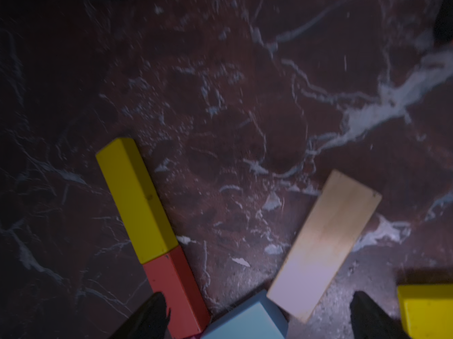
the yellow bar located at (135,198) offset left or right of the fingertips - 9.5 cm to the left
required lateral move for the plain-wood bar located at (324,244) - right
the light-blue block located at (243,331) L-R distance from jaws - 1.0 cm to the left
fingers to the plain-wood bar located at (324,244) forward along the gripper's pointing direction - 4.3 cm
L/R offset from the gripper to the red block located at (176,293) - 6.2 cm to the left
